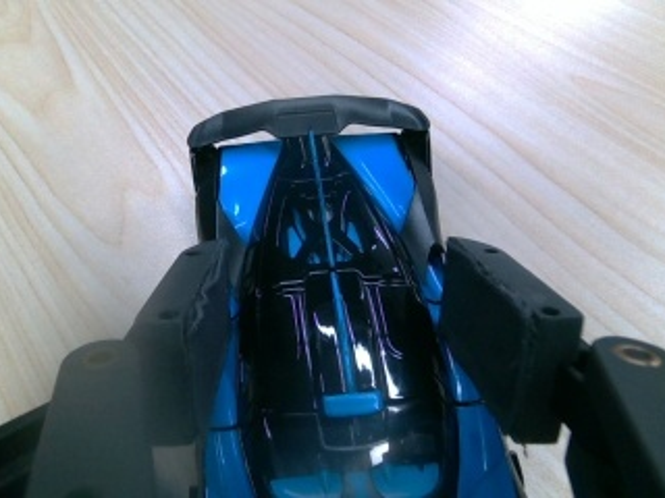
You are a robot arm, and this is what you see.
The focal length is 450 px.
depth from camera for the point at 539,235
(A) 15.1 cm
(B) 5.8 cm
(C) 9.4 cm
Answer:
A
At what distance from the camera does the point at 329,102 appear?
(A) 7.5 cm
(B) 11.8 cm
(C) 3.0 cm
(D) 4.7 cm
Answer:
B
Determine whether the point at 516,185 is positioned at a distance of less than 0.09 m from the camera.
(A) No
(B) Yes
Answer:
A
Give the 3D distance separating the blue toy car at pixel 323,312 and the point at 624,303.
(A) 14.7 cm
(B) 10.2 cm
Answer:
B
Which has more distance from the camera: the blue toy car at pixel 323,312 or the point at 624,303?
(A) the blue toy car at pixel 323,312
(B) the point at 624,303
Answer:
B
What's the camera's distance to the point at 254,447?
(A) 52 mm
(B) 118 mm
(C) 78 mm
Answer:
C
